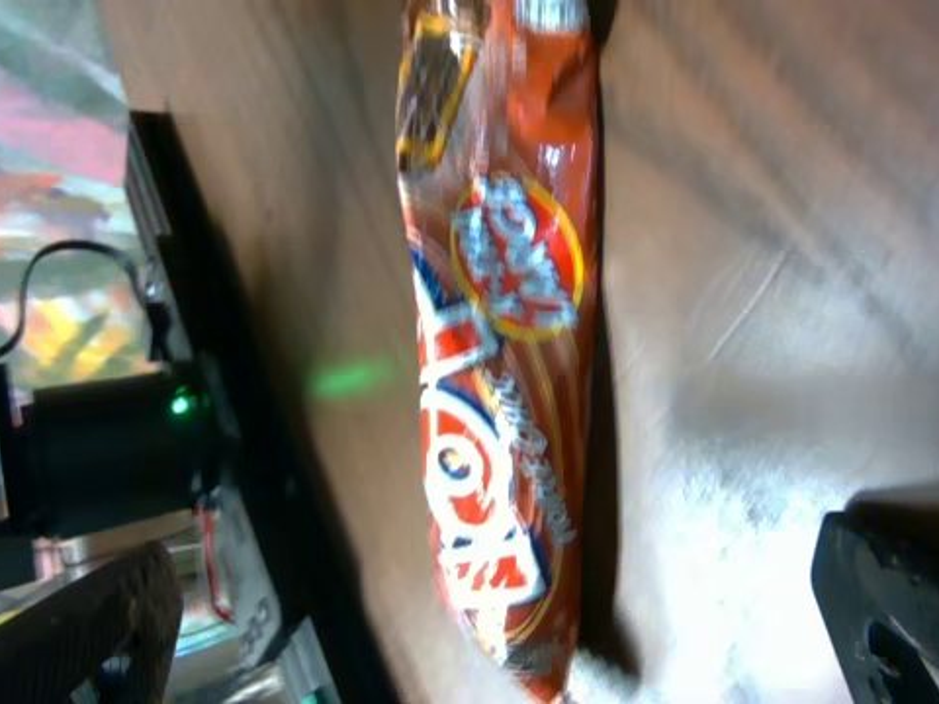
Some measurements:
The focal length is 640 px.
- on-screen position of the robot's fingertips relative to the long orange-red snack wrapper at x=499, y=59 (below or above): Below.
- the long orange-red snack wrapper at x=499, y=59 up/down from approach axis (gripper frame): 7.1 cm up.
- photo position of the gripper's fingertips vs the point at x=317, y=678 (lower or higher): Higher.
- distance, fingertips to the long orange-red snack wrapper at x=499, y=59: 9.3 cm.
